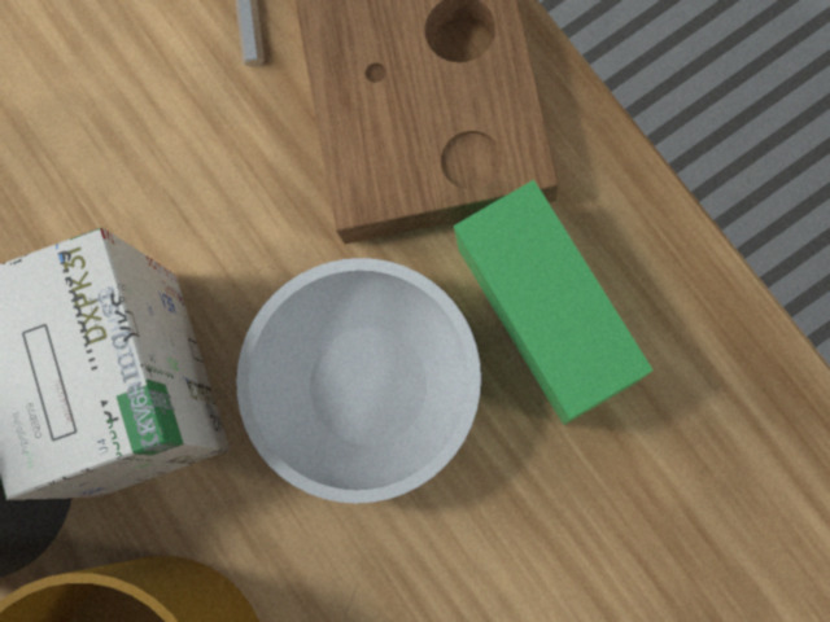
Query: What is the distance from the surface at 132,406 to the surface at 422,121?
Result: about 16 cm
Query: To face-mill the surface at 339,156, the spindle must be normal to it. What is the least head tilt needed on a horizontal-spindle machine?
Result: about 90°
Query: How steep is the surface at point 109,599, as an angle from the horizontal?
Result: about 0°
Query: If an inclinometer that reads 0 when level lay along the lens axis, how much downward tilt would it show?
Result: about 79°
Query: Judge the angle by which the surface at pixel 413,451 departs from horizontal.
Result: about 45°
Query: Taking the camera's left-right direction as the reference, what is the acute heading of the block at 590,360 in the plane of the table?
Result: about 60°
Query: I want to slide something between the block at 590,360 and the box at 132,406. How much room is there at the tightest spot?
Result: about 11 cm
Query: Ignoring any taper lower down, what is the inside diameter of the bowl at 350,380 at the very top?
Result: about 8 cm
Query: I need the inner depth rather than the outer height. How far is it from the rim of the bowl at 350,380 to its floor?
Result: about 3 cm
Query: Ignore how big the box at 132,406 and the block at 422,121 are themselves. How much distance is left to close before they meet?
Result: about 7 cm
